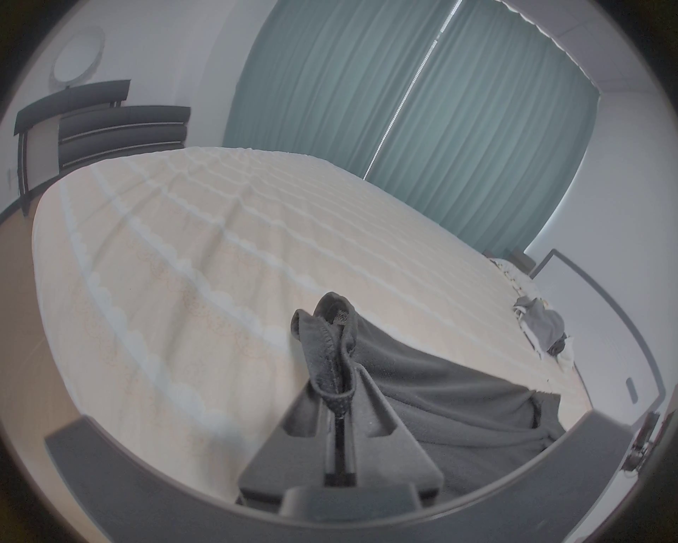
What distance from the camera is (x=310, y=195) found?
424mm

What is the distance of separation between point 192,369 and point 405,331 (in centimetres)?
21.3

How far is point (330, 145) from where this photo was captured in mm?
1396

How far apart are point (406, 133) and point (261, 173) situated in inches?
53.93

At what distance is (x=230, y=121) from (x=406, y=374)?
2446 mm

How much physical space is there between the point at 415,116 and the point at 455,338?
1628 millimetres

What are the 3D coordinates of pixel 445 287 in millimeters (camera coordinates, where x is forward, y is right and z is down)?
(361, 230, 33)

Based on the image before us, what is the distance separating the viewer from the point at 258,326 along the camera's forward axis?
140 mm

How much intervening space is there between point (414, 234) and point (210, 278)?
0.582 meters

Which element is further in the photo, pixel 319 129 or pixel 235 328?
pixel 319 129

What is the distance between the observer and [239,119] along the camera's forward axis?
1404 mm

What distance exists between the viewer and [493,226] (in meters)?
1.321

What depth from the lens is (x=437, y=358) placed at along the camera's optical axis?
0.181 meters

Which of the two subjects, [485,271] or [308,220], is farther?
[485,271]

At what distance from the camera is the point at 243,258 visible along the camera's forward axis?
184 mm

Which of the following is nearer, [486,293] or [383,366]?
[383,366]

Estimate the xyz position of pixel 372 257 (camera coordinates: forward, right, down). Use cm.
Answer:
(31.1, 5.7, -2.5)

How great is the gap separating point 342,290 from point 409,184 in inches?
59.92

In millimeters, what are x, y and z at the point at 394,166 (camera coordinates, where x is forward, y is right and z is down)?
(1356, 465, -875)

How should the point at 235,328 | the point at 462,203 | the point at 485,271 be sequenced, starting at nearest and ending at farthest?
the point at 235,328 → the point at 485,271 → the point at 462,203

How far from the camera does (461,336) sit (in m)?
0.252

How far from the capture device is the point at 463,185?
49.30 inches

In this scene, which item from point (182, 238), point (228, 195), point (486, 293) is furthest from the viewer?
point (486, 293)
